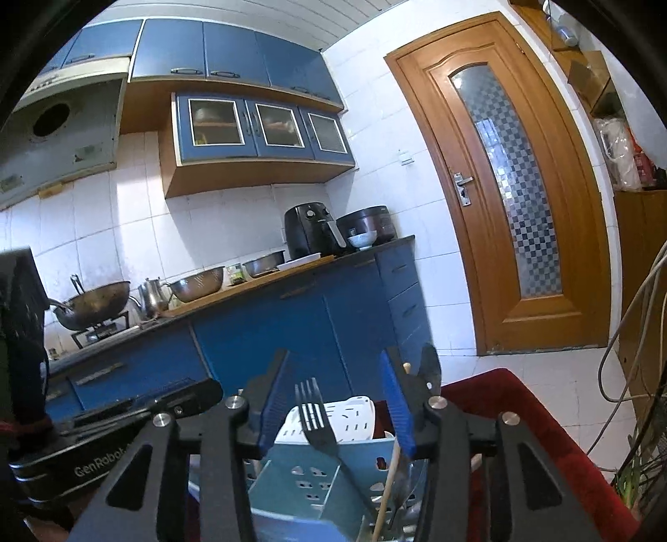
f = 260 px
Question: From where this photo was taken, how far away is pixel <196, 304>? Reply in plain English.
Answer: 23.3 inches.

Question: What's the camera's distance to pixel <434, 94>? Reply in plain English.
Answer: Approximately 41.2 inches.

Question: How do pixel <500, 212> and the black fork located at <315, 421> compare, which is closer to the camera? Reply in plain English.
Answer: Going with the black fork located at <315, 421>.

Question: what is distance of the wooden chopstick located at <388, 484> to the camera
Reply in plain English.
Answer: Roughly 5.0 inches from the viewpoint.

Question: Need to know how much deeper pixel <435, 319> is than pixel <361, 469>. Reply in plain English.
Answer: That's about 53.7 inches.

